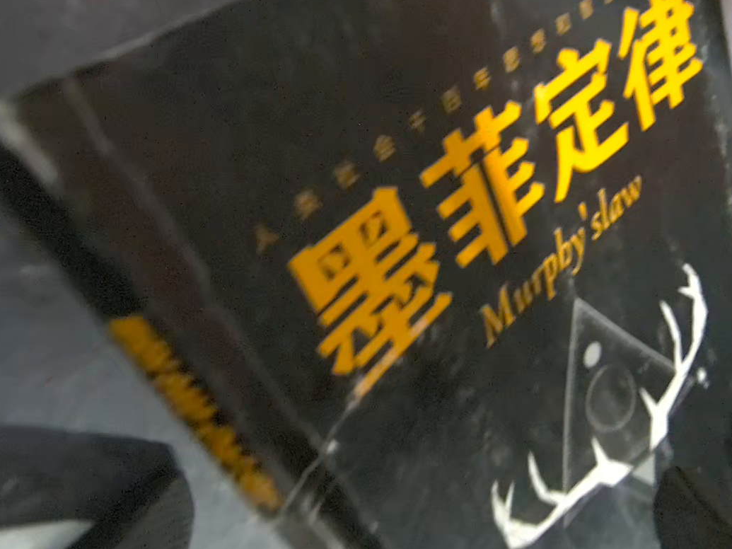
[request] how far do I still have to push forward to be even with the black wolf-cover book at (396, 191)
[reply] about 1.5 centimetres
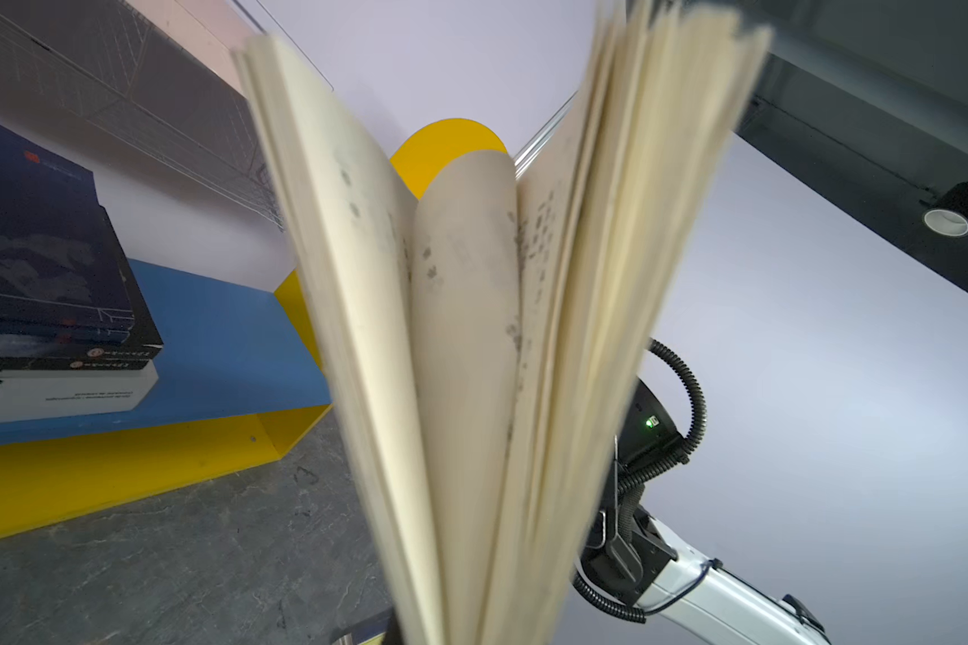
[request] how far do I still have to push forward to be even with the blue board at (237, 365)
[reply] about 32.2 centimetres
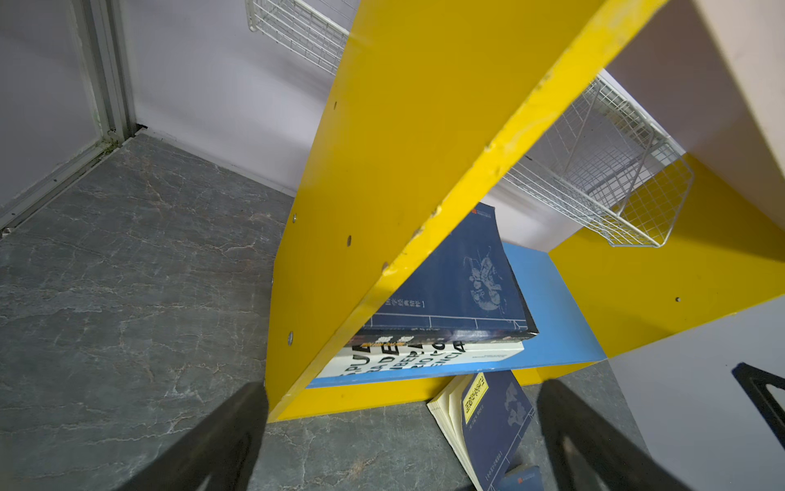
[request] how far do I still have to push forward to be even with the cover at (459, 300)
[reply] about 12.9 centimetres
